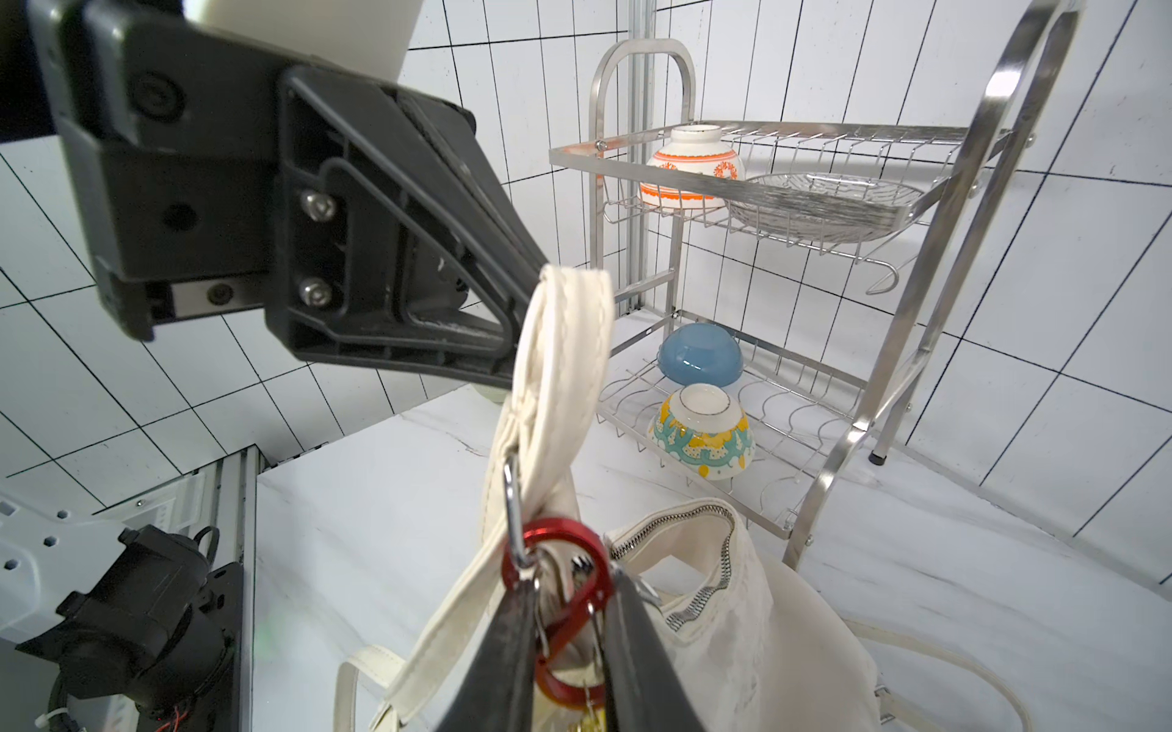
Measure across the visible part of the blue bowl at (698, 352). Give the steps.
True size ≈ 10.6 cm
Opposite edges: (659, 353), (741, 355)
Size in pixels = sqrt((741 - 659)^2 + (355 - 353)^2) = 82 px
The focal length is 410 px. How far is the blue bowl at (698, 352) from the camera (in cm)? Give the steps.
Depth = focal length * true size / size in pixels = 410 * 10.6 / 82 = 53.0 cm
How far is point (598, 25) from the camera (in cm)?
61.7
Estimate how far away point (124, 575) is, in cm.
30.5
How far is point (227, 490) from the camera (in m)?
0.539
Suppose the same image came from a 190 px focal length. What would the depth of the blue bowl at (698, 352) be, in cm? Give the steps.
Depth = focal length * true size / size in pixels = 190 * 10.6 / 82 = 24.6 cm
